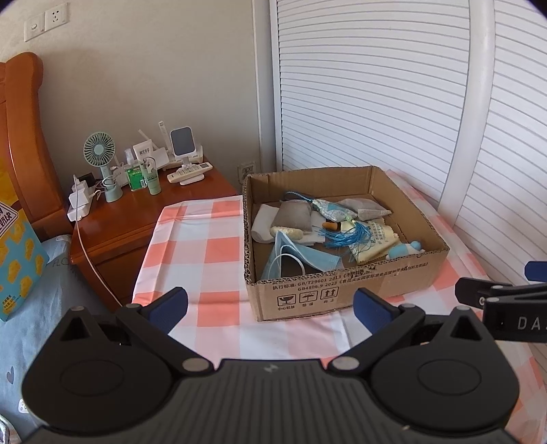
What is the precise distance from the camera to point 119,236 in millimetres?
533

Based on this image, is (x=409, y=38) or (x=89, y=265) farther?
(x=89, y=265)

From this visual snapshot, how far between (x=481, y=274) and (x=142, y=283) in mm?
546

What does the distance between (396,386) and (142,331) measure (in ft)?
0.254

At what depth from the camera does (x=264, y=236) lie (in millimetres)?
375

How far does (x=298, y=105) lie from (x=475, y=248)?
723 mm

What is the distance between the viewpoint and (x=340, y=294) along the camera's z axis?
27.7cm

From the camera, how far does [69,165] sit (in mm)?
691

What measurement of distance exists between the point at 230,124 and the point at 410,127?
2.284 ft

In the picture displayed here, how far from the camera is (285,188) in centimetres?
46.6

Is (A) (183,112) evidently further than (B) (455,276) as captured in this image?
Yes

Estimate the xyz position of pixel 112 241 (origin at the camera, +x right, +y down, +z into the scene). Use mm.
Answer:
(-376, 27, 525)

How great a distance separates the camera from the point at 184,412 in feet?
0.136

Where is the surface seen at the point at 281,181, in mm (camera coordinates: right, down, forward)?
(21, -88, 456)

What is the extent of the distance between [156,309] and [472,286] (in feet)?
0.611

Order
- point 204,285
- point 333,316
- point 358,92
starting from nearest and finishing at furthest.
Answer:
point 333,316 → point 204,285 → point 358,92

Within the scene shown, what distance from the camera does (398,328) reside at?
0.075 meters

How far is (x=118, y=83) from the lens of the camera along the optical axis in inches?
25.44

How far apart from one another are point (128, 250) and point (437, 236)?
63.0 centimetres

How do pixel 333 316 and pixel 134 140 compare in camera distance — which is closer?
pixel 333 316

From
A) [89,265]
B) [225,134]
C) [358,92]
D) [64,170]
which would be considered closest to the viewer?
[89,265]

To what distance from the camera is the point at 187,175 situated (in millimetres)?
696

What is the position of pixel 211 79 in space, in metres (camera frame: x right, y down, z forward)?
(-0.218, -0.557, 0.810)
